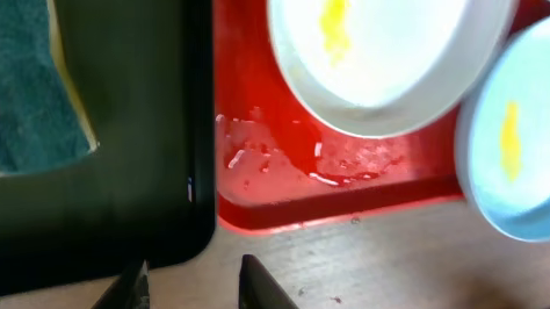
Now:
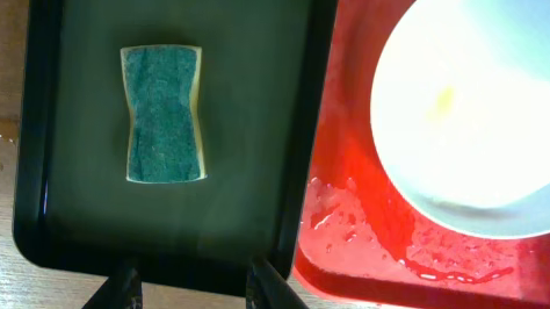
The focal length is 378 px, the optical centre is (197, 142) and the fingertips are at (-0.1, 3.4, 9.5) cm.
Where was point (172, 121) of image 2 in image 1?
[36, 90]
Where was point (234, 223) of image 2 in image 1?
[145, 186]
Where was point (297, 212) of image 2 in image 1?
[210, 158]
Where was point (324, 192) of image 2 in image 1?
[231, 128]
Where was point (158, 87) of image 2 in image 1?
[3, 50]
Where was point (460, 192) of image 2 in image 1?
[358, 96]
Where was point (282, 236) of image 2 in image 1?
[198, 187]
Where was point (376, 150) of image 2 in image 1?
[279, 70]
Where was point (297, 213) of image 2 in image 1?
[211, 159]
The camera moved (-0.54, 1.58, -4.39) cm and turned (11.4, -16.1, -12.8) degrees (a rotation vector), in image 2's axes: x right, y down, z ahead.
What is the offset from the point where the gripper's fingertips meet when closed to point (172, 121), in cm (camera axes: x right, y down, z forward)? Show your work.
In image 1: (36, 90)
Lens distortion: small
With the camera's turn undone = (36, 90) rotated by (-11.4, 16.1, 12.8) degrees = (157, 146)
Shift in y = 146 - 121 = 25 px
Pixels from centre = 146 - 142 = 4 px
Depth = (focal length * move down - pixels from centre * move ahead) / shift = (378 * 1.58 - 4 * (-4.39)) / 25 = (597.24 - (-17.56)) / 25 = 614.8 / 25 = 24.6 cm
Right of the camera = (x - centre x) * depth / focal length = (172 - 197) * 24.6 / 378 = -1.6 cm
Down from the camera = (y - centre y) * depth / focal length = (121 - 142) * 24.6 / 378 = -1.4 cm
From the fingertips = (right, down, depth) - fingertips = (-1.6, -1.4, 24.6) - (-0.1, 3.4, 9.5) = (-1.5, -4.8, 15.1) cm
Between the fingers? no
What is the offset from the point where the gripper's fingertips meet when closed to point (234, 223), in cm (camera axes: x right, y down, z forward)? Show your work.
In image 1: (145, 186)
Lens distortion: small
With the camera's turn undone = (145, 186) rotated by (-11.4, 16.1, 12.8) degrees = (234, 263)
Shift in y = 263 - 223 = 40 px
Pixels from centre = 263 - 142 = 121 px
Depth = (focal length * move down - pixels from centre * move ahead) / shift = (378 * 1.58 - 121 * (-4.39)) / 40 = (597.24 - (-531.19)) / 40 = 1128.43 / 40 = 28.2 cm
Right of the camera = (x - centre x) * depth / focal length = (234 - 197) * 28.2 / 378 = 2.8 cm
Down from the camera = (y - centre y) * depth / focal length = (223 - 142) * 28.2 / 378 = 6.0 cm
From the fingertips = (right, down, depth) - fingertips = (2.8, 6.0, 28.2) - (-0.1, 3.4, 9.5) = (2.9, 2.6, 18.7) cm
Between the fingers? no
